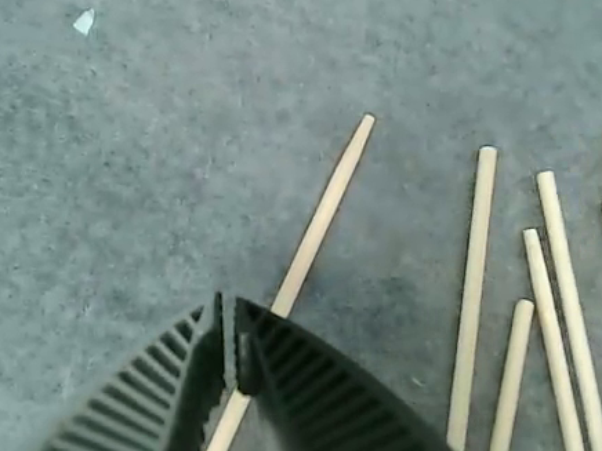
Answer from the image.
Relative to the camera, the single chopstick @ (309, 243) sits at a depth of 8 inches.
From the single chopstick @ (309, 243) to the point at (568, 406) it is 4 inches.
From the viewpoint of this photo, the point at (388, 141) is 9 inches away.
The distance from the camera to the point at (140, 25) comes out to 8 inches.
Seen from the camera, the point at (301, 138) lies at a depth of 8 inches.
